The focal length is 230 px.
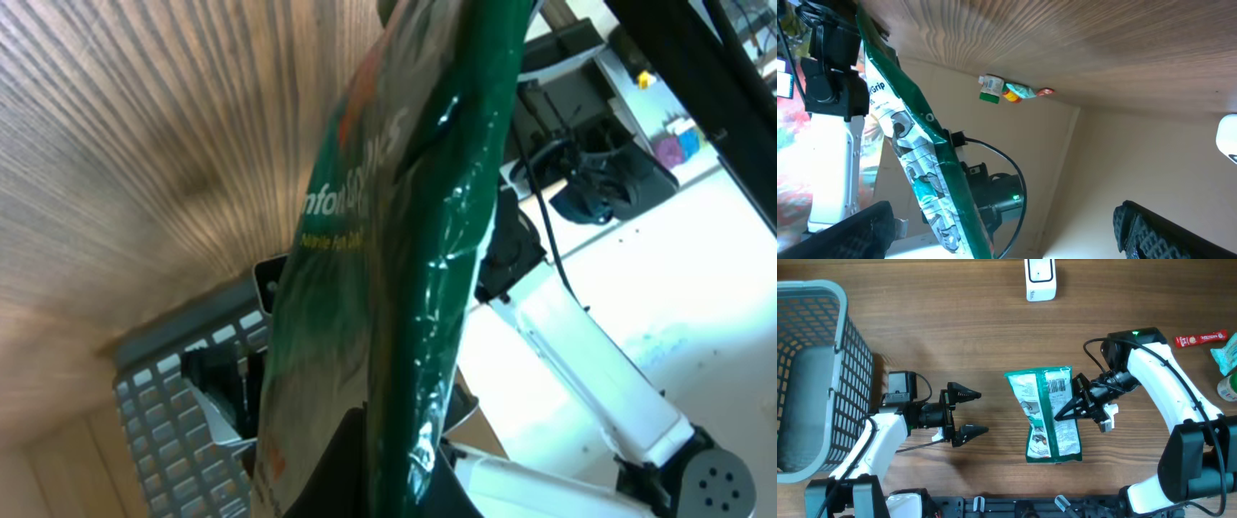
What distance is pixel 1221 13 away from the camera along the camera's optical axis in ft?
0.440

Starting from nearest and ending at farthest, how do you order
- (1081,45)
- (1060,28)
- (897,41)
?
(1060,28) < (1081,45) < (897,41)

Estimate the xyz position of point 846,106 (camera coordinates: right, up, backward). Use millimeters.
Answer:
(-239, 35, -343)

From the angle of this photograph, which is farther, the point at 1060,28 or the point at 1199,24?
the point at 1060,28

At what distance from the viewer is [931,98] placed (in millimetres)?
920

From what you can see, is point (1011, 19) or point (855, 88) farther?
point (855, 88)

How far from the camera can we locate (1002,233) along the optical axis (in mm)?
1048

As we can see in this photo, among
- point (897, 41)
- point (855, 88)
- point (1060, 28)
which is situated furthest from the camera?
point (897, 41)

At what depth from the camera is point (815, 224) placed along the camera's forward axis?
14.16 inches

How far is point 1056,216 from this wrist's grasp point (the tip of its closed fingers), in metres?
1.024

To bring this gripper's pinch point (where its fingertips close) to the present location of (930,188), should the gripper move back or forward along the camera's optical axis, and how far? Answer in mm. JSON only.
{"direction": "forward", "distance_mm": 117}

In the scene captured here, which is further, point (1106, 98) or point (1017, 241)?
point (1017, 241)

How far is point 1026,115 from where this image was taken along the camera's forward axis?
1005 mm

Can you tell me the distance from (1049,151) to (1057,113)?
172 mm

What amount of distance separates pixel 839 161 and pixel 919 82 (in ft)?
1.949

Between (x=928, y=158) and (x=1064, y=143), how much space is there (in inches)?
35.99

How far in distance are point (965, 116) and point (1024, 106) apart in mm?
251

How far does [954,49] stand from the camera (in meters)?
0.476

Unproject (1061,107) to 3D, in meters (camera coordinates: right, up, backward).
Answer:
(0.235, 0.099, -1.025)

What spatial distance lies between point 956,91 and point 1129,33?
0.810 m

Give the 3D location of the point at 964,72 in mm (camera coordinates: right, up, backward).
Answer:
(-158, 213, -862)

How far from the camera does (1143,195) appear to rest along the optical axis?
25.74 inches

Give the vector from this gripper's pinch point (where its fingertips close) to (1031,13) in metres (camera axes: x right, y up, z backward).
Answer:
(0.021, 0.136, -0.109)

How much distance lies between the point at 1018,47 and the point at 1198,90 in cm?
24.0

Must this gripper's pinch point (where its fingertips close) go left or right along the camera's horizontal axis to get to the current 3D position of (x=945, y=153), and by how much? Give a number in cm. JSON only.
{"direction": "left", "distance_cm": 5.5}

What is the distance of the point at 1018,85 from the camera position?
2.504ft

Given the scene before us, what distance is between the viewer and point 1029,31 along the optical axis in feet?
0.819
